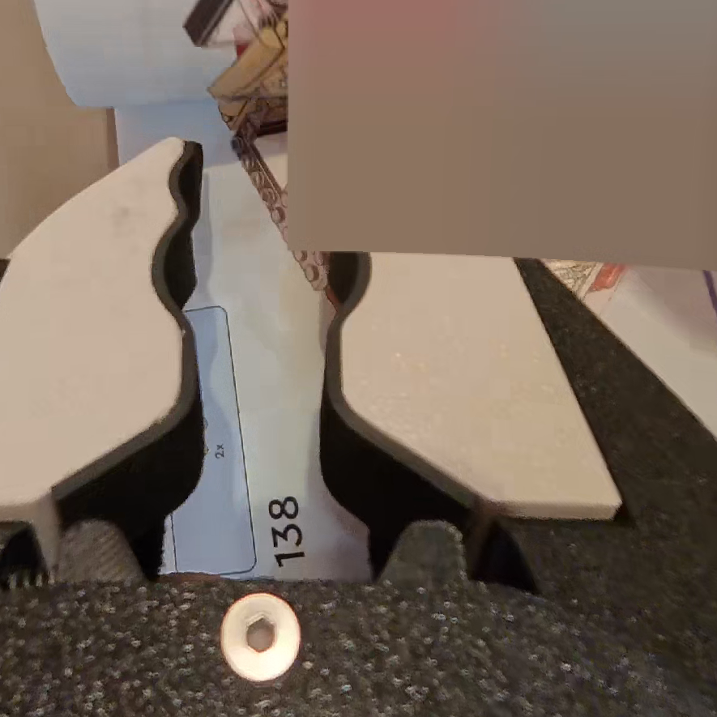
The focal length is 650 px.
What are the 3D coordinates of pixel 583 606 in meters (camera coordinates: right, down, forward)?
(0.018, 0.019, 0.065)

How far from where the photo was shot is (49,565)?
0.226ft

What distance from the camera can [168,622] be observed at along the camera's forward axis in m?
0.06

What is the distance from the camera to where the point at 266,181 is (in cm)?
14.7

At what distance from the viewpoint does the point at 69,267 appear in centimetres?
8.6

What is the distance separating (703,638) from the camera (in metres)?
0.07

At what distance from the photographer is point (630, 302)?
0.471ft

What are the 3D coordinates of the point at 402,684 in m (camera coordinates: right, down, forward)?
(0.002, 0.022, 0.055)

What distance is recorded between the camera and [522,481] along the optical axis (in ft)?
0.24

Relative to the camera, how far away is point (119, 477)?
69 millimetres

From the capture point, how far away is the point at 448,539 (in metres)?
0.07
